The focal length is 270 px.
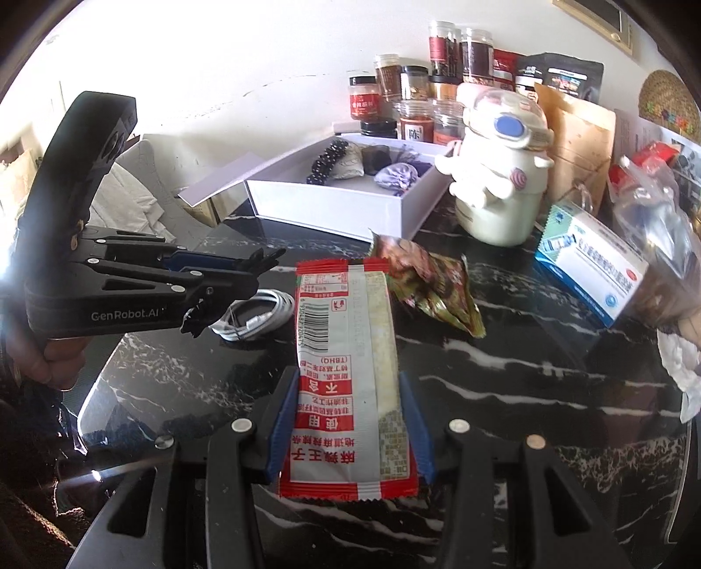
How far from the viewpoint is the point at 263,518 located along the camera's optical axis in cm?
12.2

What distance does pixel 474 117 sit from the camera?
194mm

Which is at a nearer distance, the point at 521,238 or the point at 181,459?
the point at 181,459

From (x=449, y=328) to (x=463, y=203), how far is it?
141 mm

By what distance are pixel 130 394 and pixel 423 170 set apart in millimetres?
498

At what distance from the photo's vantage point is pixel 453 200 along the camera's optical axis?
34.3 centimetres

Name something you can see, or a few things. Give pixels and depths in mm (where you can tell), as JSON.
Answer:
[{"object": "white cable", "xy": [259, 313]}, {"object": "red-and-silver snack packet", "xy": [346, 372], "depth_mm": 124}]

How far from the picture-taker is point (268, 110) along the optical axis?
598mm

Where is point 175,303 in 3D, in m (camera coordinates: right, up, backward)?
(-0.079, 0.000, -0.105)

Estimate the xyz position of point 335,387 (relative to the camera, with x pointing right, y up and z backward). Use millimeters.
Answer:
(-6, -39, -119)

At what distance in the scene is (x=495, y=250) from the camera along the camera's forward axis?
26.4 centimetres

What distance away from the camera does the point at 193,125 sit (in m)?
0.669

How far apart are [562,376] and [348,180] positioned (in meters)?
0.393

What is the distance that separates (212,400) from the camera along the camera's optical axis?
0.182 metres

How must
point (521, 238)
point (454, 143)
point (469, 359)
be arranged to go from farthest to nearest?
point (454, 143), point (521, 238), point (469, 359)

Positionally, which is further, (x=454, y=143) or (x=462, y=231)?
(x=454, y=143)

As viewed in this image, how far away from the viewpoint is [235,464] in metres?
0.060

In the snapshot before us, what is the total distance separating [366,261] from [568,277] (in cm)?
22.3
